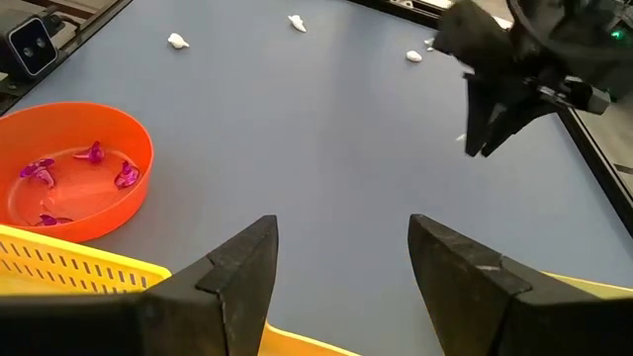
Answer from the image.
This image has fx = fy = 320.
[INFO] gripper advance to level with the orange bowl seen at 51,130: 16.7cm
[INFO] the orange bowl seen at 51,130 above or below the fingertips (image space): above
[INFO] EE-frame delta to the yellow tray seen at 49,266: left 18.0cm / down 7.0cm / forward 7.5cm
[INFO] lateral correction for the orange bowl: left
